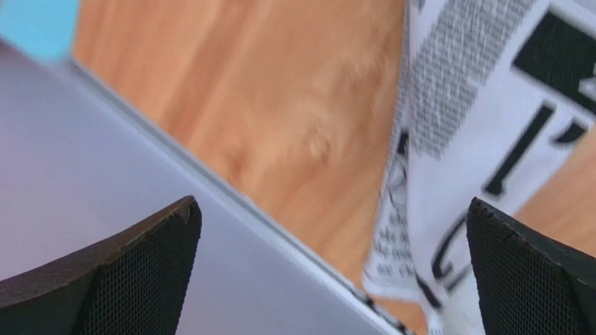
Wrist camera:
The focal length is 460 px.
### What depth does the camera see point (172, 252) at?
5.2 in

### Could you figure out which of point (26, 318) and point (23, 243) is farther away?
point (23, 243)

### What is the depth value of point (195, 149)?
12.7 in

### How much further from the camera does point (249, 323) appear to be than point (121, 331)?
9.0 in

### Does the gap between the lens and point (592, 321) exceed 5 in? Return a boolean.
false

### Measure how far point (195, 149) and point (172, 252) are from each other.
7.7 in

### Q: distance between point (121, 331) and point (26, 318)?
1.3 in

